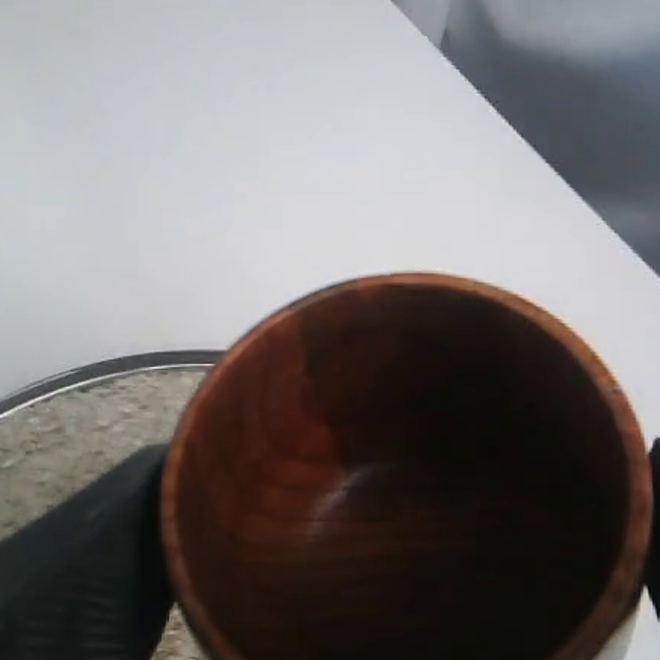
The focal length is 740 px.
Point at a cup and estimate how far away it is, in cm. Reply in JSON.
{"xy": [408, 479], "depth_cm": 15.4}
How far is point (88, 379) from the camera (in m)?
0.281
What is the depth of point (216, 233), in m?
0.384
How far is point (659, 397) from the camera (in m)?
0.369
